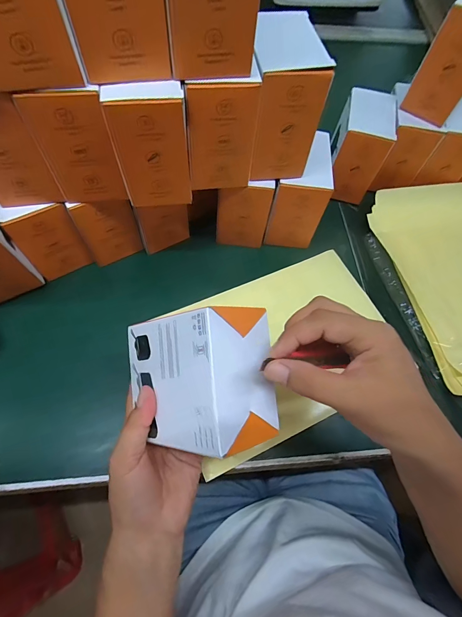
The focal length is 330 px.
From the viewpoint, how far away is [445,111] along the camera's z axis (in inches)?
16.14

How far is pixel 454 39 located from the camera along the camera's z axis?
0.36m

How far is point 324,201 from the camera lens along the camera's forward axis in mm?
390

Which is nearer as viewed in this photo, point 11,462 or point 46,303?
point 11,462

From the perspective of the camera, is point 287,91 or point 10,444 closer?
point 287,91

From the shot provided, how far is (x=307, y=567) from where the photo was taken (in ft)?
1.14

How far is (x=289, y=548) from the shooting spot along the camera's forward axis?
1.198 ft

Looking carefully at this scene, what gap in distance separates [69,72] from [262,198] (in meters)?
0.22

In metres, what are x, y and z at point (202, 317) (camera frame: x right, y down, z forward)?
(-0.019, 0.006, 0.227)

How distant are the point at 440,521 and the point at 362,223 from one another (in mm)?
369

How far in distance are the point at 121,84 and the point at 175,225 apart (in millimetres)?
186

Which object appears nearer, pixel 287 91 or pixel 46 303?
pixel 287 91

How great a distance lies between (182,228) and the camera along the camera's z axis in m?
0.44

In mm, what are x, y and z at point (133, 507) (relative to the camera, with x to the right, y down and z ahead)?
(-74, 152, 252)

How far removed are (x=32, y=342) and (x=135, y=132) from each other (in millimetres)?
281

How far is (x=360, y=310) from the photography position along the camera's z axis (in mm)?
441

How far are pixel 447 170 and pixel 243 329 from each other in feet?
1.43

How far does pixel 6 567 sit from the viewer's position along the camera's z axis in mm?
842

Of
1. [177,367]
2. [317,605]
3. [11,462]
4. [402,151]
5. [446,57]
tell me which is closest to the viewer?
[177,367]

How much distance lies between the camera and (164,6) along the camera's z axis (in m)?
0.22

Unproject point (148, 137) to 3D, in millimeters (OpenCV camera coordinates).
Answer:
(-68, -141, 273)

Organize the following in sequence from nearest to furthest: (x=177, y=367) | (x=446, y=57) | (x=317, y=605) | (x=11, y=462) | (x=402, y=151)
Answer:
(x=177, y=367) < (x=317, y=605) < (x=11, y=462) < (x=446, y=57) < (x=402, y=151)

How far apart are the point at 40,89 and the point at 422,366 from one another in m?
0.47
